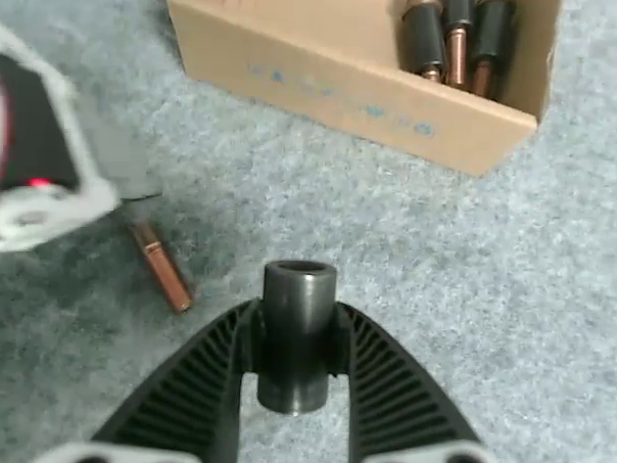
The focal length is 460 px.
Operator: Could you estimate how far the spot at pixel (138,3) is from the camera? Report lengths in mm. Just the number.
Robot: 230
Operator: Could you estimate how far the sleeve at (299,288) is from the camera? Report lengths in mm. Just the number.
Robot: 109
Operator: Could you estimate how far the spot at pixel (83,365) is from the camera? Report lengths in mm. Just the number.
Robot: 180
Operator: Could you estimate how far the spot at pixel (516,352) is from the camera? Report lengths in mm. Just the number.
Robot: 201
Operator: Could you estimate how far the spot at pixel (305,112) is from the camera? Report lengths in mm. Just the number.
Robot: 216
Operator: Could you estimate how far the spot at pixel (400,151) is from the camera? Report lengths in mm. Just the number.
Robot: 223
